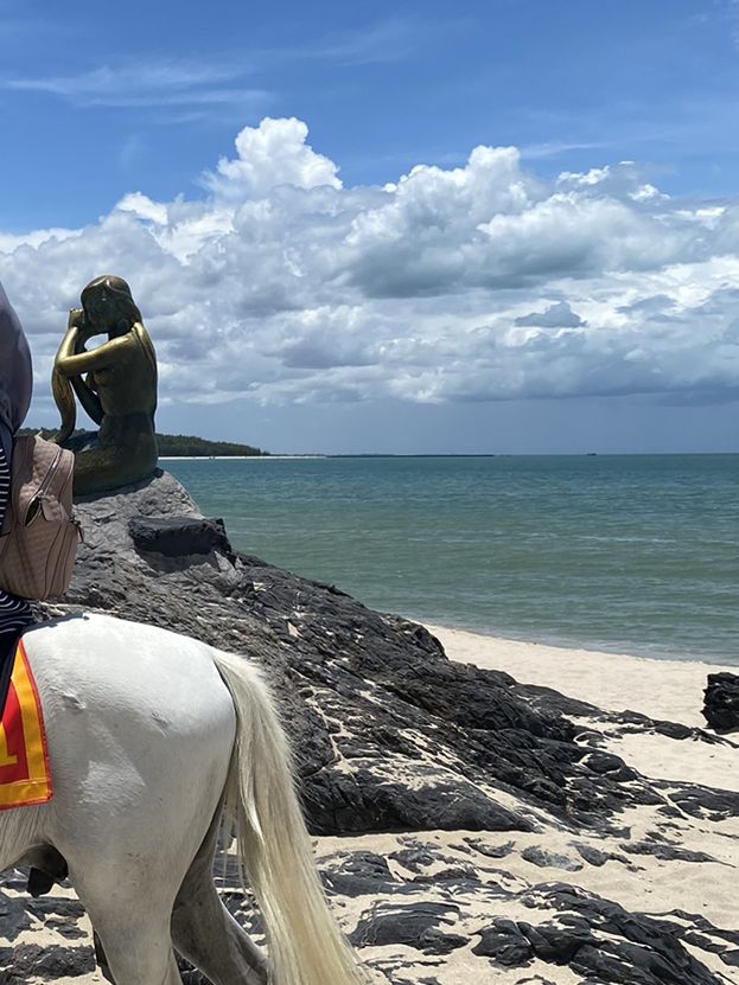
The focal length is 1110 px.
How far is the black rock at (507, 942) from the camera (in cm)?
438.7
